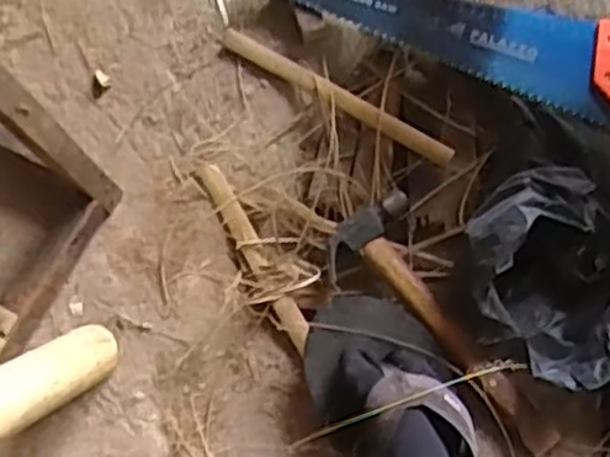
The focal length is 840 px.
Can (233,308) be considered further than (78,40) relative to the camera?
No

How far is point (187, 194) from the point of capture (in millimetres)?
722

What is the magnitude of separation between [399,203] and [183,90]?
8.47 inches

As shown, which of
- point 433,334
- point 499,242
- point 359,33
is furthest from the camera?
point 359,33

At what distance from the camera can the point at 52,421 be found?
681 millimetres

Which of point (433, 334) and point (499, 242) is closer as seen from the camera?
point (499, 242)

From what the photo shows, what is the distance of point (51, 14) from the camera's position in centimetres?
79.3

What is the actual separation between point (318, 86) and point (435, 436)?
1.031 ft

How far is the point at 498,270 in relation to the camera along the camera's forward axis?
0.62 metres

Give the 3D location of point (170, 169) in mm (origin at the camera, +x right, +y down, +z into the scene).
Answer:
(-112, -50, 734)

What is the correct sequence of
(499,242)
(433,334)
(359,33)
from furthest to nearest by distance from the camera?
(359,33)
(433,334)
(499,242)

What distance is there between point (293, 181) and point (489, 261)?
0.647 feet

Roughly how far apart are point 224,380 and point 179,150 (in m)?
0.20

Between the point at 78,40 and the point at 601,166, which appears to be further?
the point at 78,40

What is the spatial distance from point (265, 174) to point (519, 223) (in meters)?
0.22

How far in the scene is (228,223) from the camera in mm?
716

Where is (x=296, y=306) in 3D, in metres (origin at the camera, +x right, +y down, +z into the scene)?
(-0.006, 0.064, 0.702)

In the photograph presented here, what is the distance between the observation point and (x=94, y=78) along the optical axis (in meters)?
0.76

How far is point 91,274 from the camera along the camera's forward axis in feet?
2.33

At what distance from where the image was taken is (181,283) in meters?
0.70

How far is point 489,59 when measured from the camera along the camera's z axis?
28.41 inches

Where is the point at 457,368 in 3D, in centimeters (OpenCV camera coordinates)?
(12.2, 11.3, 66.3)

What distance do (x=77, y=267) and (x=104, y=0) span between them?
0.25 meters
